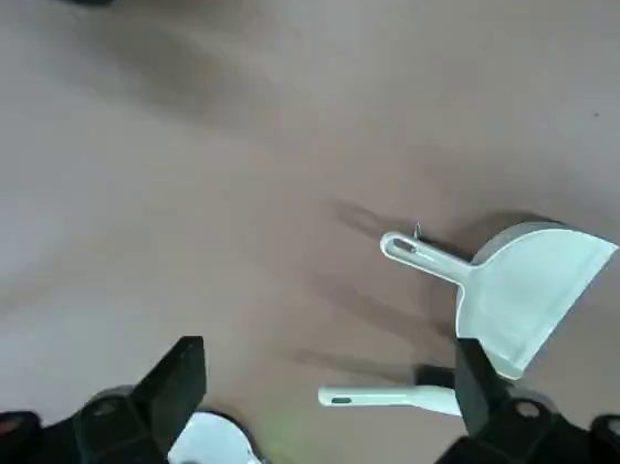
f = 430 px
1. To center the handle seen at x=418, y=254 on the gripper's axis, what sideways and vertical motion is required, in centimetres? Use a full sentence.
The gripper should go 8.0 cm to the right and 5.8 cm down.
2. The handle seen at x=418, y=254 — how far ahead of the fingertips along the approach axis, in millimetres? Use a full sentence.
In the gripper's forward direction, the gap from the tips to the handle seen at x=418, y=254 measures 373 mm.
